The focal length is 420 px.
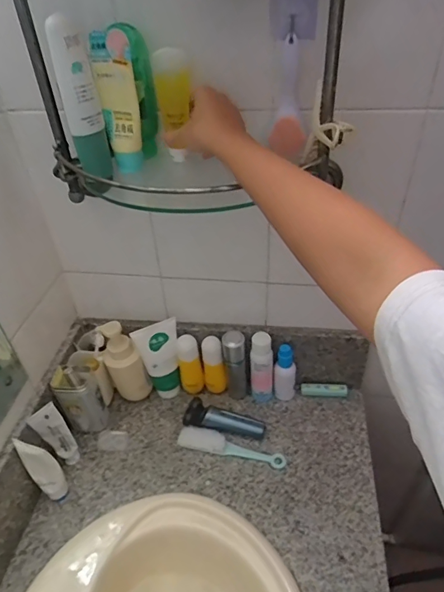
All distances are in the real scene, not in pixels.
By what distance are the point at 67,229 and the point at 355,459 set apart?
66.1 centimetres

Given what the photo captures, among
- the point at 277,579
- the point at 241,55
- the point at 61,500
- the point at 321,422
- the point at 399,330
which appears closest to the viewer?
the point at 399,330

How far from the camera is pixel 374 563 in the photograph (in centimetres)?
64.3

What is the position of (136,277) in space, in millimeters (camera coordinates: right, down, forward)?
(-164, -36, 809)

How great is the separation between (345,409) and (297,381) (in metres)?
0.108

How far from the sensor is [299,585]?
62.9 centimetres

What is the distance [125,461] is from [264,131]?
0.626 metres

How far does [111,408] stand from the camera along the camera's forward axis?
88.4 centimetres

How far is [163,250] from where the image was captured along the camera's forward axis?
0.771m

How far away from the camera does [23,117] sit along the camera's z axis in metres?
0.653

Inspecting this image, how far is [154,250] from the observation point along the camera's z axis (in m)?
0.771

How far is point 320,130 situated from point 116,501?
67.5 cm

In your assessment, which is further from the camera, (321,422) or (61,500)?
(321,422)

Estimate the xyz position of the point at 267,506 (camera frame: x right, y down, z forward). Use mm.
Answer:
(76, 357, 721)

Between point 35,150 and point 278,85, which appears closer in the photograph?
point 278,85

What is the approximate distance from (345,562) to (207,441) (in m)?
0.292

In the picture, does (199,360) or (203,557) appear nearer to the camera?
(203,557)

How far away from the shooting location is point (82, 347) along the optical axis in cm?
88.8

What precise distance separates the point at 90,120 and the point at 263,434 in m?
0.607

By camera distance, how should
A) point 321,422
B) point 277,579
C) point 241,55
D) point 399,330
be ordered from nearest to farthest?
1. point 399,330
2. point 241,55
3. point 277,579
4. point 321,422

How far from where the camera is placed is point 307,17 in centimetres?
50.6

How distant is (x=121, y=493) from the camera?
0.750 m

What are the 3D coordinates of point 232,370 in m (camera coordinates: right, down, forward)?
(0.022, 0.148, 0.840)
